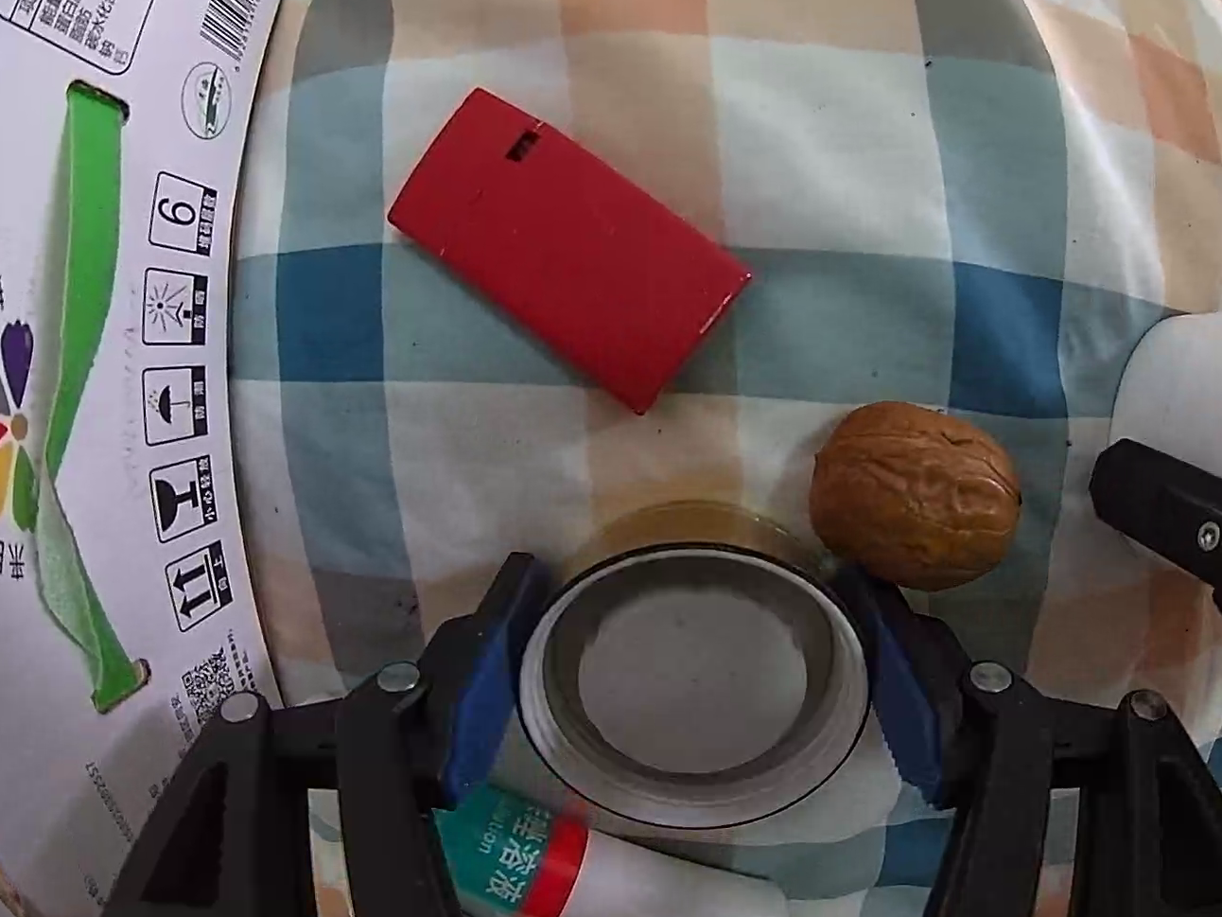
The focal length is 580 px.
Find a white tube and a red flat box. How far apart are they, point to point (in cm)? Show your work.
White tube: pixel (610, 880), depth ≈ 10.1 cm
Red flat box: pixel (567, 275), depth ≈ 10.0 cm
Difference in the image plane ≈ 13.2 cm
Depth difference = 10.1 - 10.0 = 0.1 cm
Distance = √(difference in the image plane² + depth difference²) = √(13.2² + 0.1²) = 13.2 cm
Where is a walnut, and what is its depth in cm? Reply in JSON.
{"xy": [912, 493], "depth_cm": 8.7}
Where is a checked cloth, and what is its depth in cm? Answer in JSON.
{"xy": [828, 78], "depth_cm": 9.5}
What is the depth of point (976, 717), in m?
0.066
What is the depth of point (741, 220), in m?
0.101
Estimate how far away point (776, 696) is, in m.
0.093
